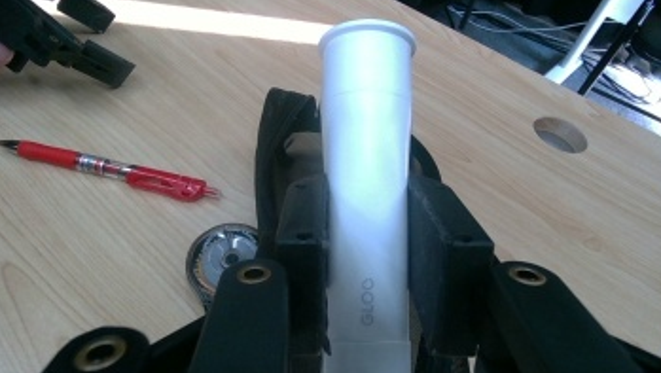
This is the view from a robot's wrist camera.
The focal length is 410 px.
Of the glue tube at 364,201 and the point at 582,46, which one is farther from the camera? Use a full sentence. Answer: Comparing how far the point at 582,46 and the glue tube at 364,201 are from the camera, the farther is the point at 582,46.
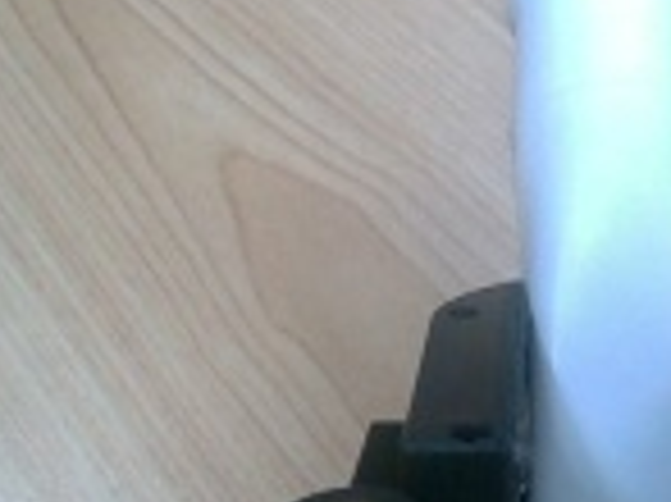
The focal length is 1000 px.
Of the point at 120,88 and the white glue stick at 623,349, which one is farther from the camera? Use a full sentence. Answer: Comparing how far the white glue stick at 623,349 and the point at 120,88 are from the camera, the farther is the point at 120,88.
